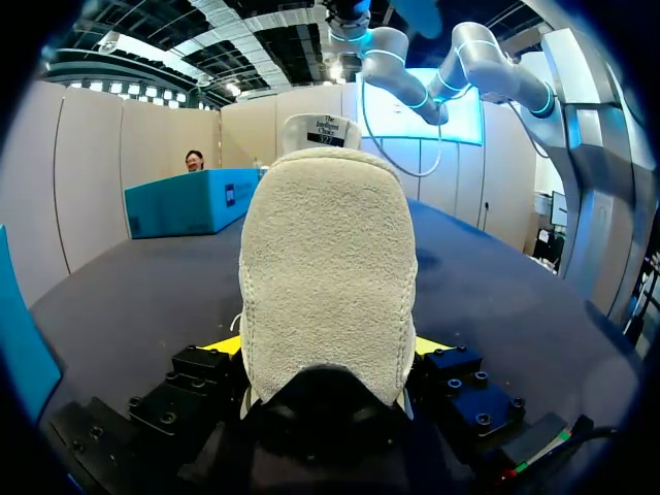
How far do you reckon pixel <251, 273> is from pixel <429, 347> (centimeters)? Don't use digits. Nine centimetres
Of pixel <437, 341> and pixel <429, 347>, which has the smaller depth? Pixel <429, 347>
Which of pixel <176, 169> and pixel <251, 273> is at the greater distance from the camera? Pixel <176, 169>
